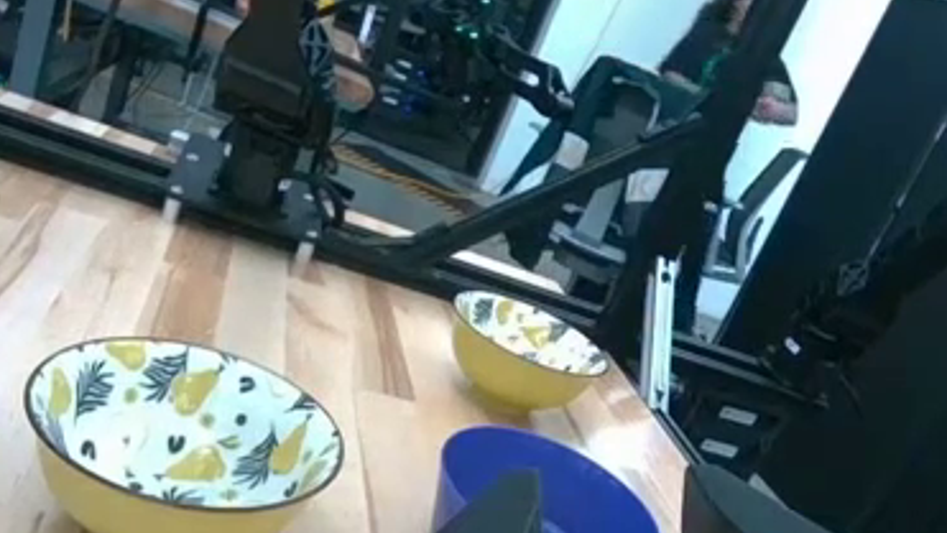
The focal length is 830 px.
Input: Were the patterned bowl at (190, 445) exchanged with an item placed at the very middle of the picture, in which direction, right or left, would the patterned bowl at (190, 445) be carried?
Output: right
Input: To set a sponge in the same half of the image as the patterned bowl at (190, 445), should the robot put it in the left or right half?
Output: left
